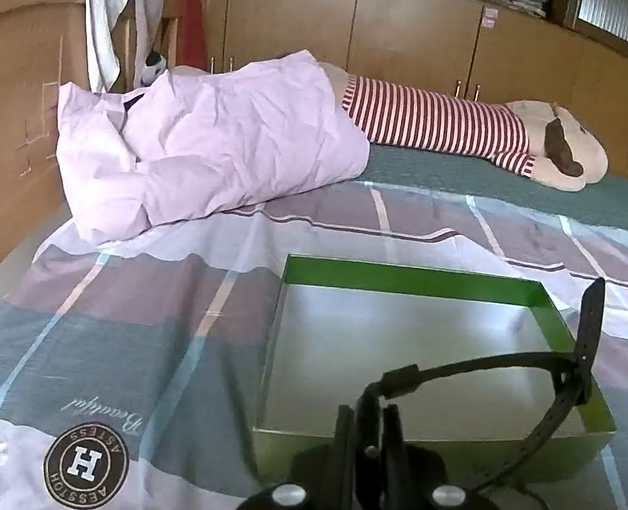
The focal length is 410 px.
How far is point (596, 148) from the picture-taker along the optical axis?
960mm

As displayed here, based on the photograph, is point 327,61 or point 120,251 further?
point 327,61

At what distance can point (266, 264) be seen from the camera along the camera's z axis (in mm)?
508

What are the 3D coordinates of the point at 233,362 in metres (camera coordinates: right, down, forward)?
(-0.077, 0.098, 0.367)

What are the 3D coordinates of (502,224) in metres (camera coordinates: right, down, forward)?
(0.332, -0.062, 0.670)

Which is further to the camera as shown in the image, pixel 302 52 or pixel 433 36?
pixel 433 36

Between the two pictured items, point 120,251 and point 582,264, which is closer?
point 120,251

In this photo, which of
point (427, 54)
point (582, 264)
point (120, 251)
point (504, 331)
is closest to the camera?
point (504, 331)

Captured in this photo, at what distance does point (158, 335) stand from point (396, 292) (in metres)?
0.247

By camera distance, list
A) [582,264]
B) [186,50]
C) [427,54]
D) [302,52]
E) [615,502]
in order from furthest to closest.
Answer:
[427,54] → [186,50] → [302,52] → [582,264] → [615,502]

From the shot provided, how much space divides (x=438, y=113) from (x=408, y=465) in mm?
1049

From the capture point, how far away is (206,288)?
1.502 feet

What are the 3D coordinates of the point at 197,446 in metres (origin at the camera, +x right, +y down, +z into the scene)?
(-0.095, 0.145, 0.284)

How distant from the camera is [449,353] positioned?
390 mm

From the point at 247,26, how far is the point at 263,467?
1.203 metres

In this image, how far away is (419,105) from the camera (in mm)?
999

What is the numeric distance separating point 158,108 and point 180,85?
0.183ft

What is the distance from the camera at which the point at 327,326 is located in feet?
1.360

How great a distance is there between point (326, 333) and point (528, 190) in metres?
0.716

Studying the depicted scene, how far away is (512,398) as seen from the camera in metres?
0.332

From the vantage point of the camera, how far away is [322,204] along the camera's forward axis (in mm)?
671

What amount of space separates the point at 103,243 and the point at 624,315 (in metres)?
0.765

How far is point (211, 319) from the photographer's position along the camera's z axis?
414 mm
